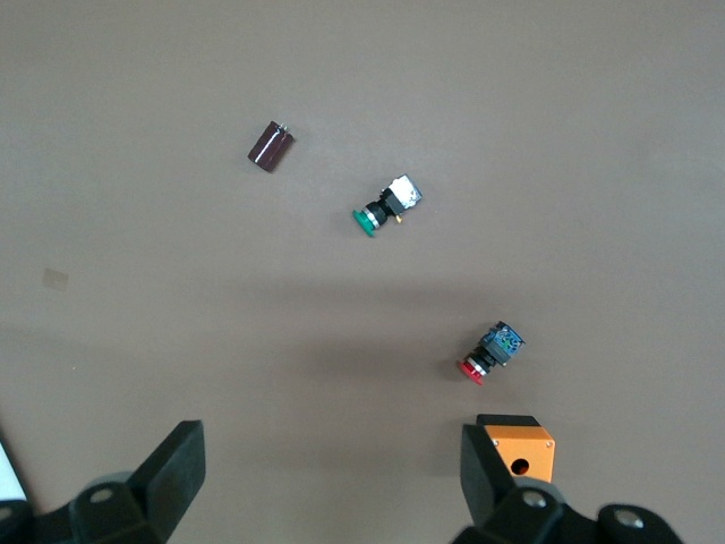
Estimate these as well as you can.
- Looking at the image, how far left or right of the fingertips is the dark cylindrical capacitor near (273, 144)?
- 9.1 cm left, roughly.
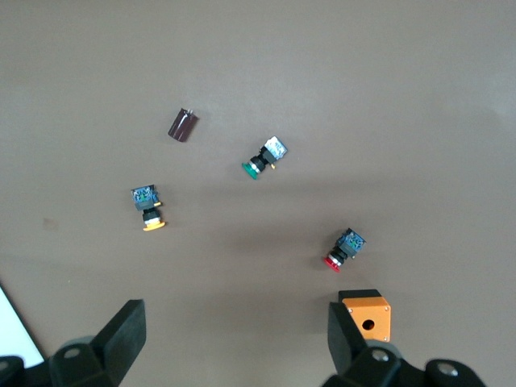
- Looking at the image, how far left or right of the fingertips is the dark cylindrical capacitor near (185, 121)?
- 11.1 cm left, roughly.
